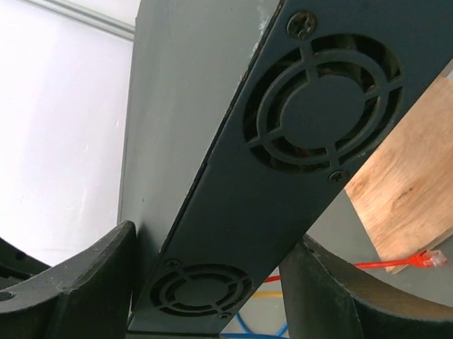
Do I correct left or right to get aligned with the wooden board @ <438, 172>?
right
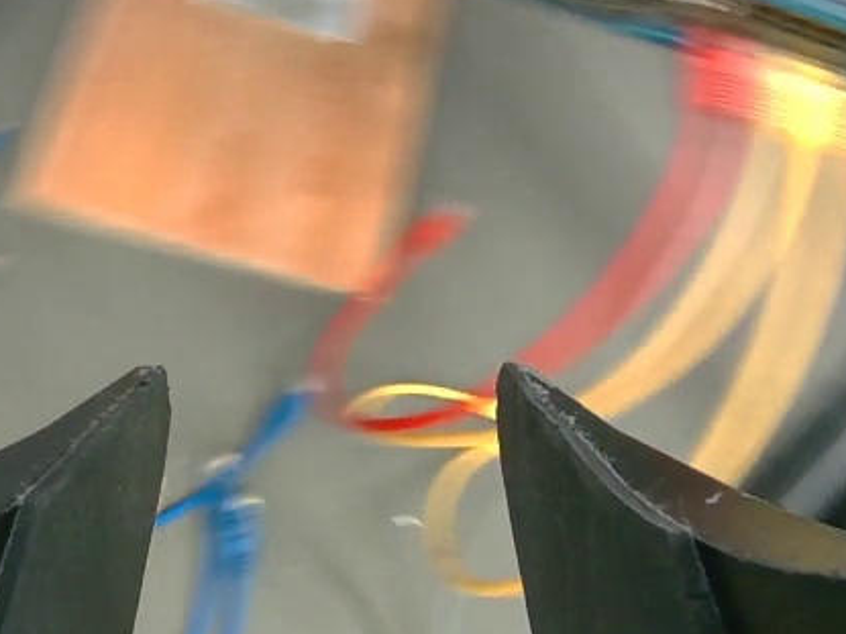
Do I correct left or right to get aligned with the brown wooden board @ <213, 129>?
left
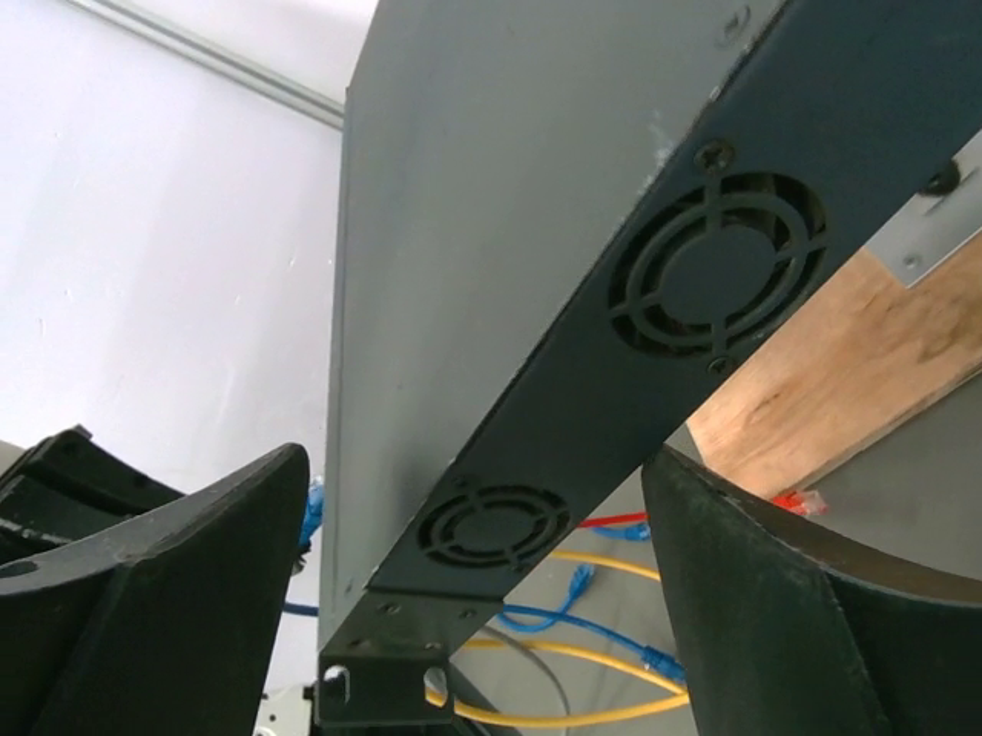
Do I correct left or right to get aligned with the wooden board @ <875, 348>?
right
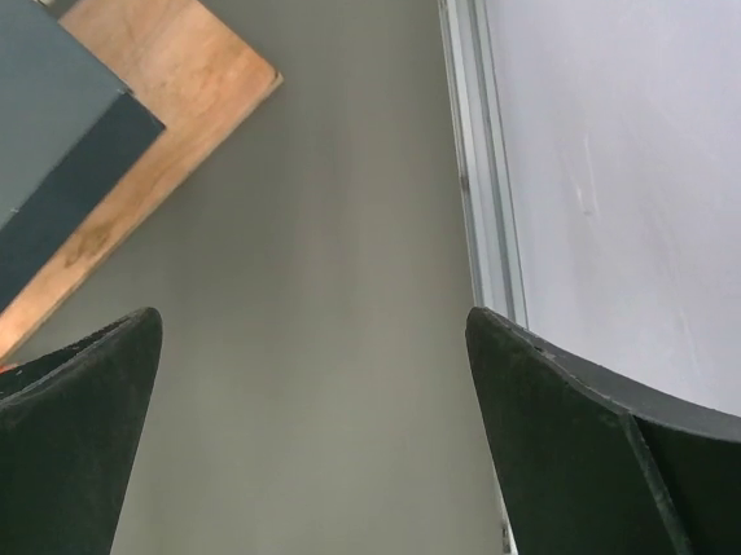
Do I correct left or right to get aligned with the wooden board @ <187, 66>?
left
